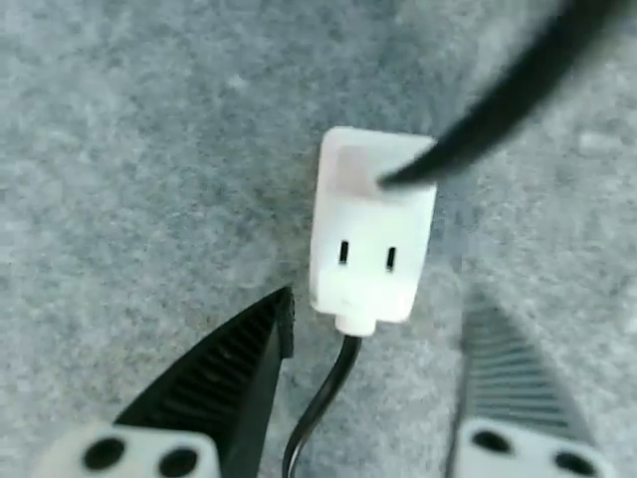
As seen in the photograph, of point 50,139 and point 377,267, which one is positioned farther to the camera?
point 50,139

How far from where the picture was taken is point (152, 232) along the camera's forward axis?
0.169 m

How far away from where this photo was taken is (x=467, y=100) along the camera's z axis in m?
0.134

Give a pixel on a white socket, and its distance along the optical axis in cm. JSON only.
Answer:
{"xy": [368, 250], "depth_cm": 12.1}

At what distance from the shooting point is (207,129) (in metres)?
0.157

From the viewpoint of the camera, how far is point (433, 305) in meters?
0.150

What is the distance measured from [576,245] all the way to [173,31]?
0.484 ft

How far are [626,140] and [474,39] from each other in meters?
0.052

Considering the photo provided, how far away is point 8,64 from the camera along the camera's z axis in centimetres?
17.4

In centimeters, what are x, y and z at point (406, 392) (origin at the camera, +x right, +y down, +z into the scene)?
(3.1, 5.3, 15.8)

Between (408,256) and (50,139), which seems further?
(50,139)

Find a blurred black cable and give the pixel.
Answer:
[518, 90]

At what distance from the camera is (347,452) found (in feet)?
0.546

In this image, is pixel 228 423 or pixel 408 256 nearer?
pixel 228 423

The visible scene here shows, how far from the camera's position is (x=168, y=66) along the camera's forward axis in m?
0.156

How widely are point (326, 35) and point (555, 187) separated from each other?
3.31 inches

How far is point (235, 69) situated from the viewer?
0.150m

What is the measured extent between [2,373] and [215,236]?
128mm

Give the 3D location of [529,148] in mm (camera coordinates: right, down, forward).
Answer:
(63, -28, 135)
